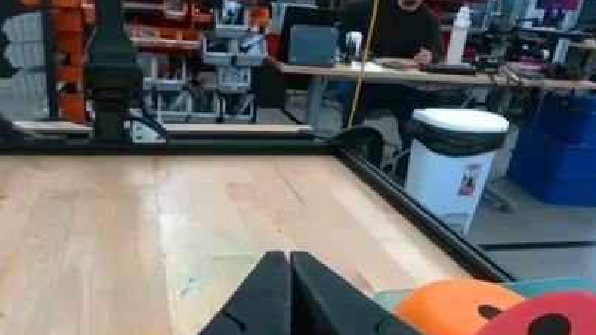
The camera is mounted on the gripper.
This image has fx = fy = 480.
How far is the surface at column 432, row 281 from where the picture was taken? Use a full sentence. Seen from the camera, the surface at column 432, row 281 lies at a depth of 18.8 inches.
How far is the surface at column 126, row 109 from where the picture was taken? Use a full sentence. Seen from the camera, the surface at column 126, row 109 lies at a depth of 27.6 inches.
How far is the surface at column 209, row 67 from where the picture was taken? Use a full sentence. Seen from the camera, the surface at column 209, row 67 lies at a depth of 88.2 inches.
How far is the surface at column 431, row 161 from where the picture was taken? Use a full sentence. Seen from the camera, the surface at column 431, row 161 lies at a depth of 89.9 inches.
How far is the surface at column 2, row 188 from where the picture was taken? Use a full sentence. Seen from the camera, the surface at column 2, row 188 lies at a depth of 21.4 inches.
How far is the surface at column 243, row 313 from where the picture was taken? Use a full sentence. Seen from the camera, the surface at column 243, row 313 lies at a depth of 2.8 inches.
